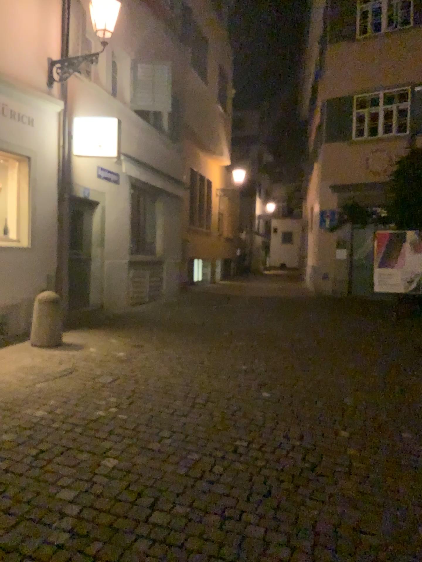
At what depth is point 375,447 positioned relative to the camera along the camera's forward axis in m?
3.68

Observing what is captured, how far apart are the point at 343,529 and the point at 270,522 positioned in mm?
397

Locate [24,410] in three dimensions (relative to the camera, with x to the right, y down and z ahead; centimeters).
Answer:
(-150, 110, 384)

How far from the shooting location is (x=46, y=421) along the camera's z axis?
12.0 feet

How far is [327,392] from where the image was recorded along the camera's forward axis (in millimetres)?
4898

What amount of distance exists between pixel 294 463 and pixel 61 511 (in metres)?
1.57

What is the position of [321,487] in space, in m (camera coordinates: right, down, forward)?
(0.70, 1.34, 3.00)

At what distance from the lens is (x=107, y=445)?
10.9 feet

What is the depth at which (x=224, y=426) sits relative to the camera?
3.83m

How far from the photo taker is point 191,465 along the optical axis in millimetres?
3131

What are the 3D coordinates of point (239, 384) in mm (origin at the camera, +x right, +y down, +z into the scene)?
(307, 1140, 4961)

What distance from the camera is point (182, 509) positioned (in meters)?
2.63

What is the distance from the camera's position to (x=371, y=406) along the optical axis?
4.61 meters

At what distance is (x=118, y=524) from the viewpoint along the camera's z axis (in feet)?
8.07
